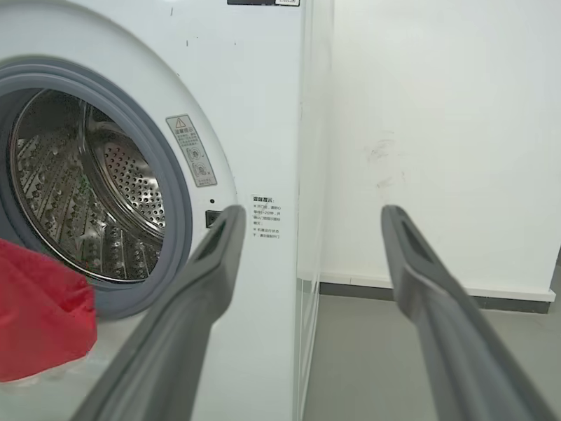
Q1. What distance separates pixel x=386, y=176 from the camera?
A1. About 968 mm.

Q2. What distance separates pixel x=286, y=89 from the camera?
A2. About 329 mm.

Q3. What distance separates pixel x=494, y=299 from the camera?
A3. About 1005 mm.

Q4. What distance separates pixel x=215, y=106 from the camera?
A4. About 349 mm.

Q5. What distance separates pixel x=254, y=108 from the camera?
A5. About 342 mm.

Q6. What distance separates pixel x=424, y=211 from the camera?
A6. About 974 mm.

